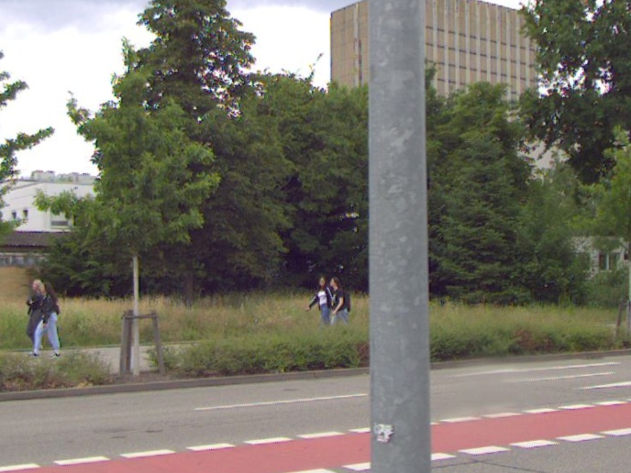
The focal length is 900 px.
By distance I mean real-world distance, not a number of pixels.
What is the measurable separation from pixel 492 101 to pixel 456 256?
11254mm

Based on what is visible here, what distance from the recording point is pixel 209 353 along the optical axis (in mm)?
17096

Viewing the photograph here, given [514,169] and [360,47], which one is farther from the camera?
[514,169]

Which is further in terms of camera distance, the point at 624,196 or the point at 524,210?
the point at 524,210

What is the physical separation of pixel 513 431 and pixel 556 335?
12688mm

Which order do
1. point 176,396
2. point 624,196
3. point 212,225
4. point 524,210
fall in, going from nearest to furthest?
point 176,396
point 624,196
point 212,225
point 524,210

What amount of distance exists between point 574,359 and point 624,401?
677 cm

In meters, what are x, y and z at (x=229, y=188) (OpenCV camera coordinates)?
(-2.73, -1.46, 28.32)

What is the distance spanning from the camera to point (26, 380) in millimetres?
14723

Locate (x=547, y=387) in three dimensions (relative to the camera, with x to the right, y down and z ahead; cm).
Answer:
(348, 220, 1386)

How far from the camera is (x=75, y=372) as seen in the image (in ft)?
50.5

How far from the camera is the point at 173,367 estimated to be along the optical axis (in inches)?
663

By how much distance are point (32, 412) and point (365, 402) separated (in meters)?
4.40

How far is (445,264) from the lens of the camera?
37.3 m

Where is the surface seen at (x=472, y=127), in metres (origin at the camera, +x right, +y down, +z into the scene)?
(7.46, -5.01, 43.98)

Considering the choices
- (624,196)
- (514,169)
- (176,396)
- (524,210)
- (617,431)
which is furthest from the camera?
(514,169)

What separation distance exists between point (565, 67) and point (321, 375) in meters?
31.0

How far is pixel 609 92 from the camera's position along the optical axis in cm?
4047

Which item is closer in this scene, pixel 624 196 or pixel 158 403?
pixel 158 403

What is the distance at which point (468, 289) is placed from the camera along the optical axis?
3522cm

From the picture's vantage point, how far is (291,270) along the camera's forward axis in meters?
39.0

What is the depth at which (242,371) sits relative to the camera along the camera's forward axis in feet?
54.8

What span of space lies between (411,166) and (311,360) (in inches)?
600
